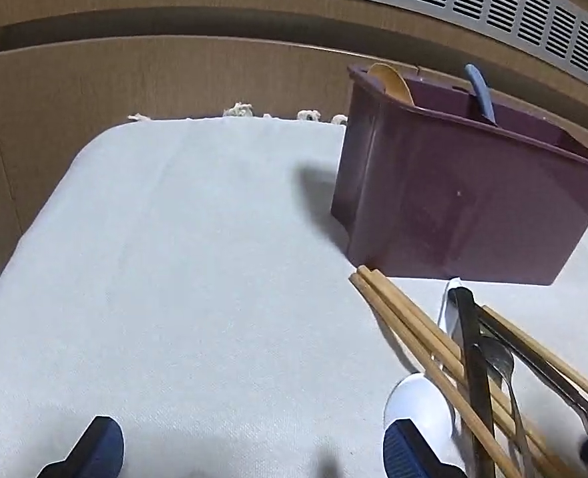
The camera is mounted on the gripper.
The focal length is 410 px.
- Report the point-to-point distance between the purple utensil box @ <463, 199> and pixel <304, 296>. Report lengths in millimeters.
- 108 millimetres
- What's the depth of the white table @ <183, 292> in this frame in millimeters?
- 207 millimetres
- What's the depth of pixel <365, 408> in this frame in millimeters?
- 170 millimetres
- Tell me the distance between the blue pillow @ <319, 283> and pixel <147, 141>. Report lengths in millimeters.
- I can't spot any blue pillow.
